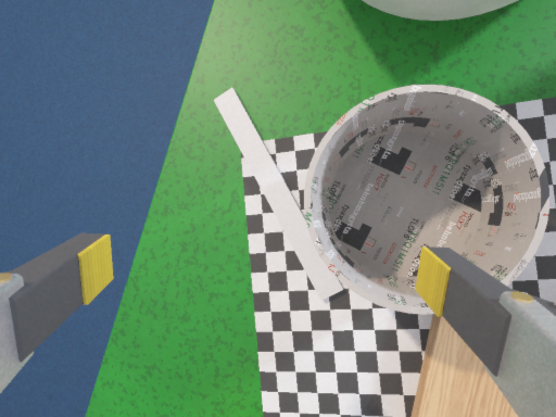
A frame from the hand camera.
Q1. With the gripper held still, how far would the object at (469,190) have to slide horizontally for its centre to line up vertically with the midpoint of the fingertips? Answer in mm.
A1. 62

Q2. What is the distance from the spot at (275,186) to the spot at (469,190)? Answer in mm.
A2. 124

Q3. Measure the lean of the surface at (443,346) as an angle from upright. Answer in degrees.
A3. 90

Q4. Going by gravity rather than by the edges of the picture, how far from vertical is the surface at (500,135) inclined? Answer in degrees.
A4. 1

